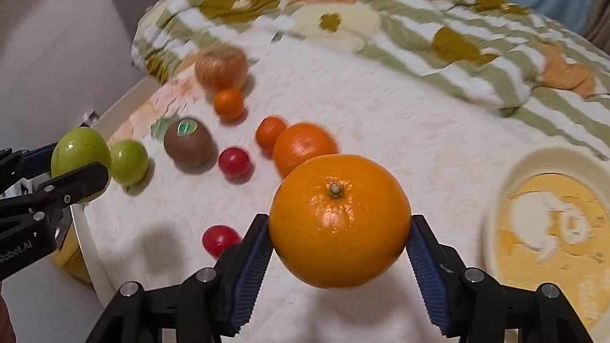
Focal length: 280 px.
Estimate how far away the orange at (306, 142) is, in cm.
23.3
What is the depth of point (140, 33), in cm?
81.5
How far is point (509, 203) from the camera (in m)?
0.21
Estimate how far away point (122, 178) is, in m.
0.24
